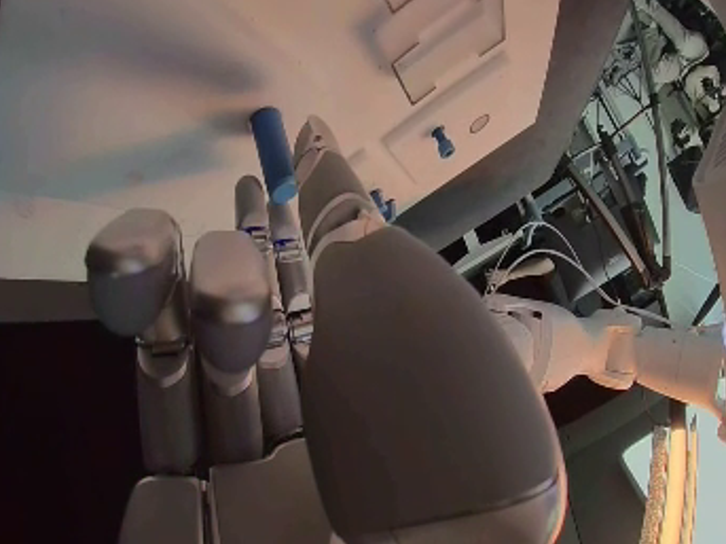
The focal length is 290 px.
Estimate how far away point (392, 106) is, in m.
0.189
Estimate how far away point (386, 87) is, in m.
0.171
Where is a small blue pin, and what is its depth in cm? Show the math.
Pixel: (269, 149)
Edge pixels: (263, 109), (286, 202)
Apparent size = √((286 − 263)² + (202 − 109)²) = 96 px
Actual size ≈ 4.5 cm
Depth = focal length × actual size / apparent size = 290 × 4.5 / 96 = 13.6 cm
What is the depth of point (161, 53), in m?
0.090
